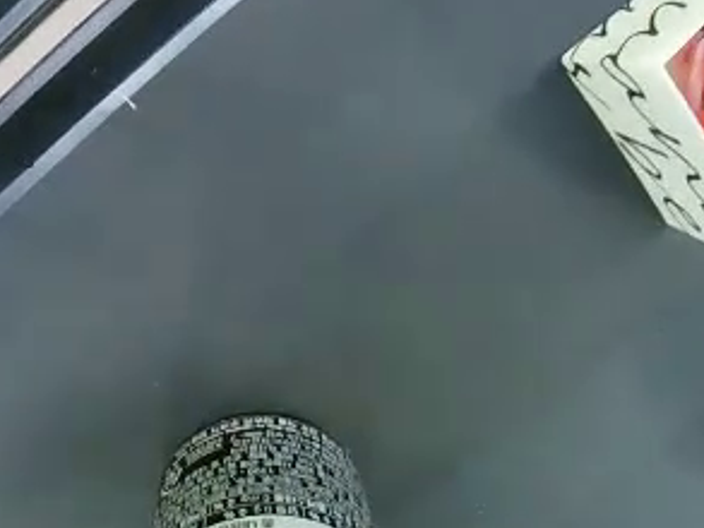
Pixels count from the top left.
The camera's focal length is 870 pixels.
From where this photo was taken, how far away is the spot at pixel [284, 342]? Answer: about 0.21m
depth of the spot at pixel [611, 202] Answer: about 0.21m
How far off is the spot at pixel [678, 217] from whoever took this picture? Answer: about 0.20m
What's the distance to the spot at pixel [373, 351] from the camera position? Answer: about 0.22m
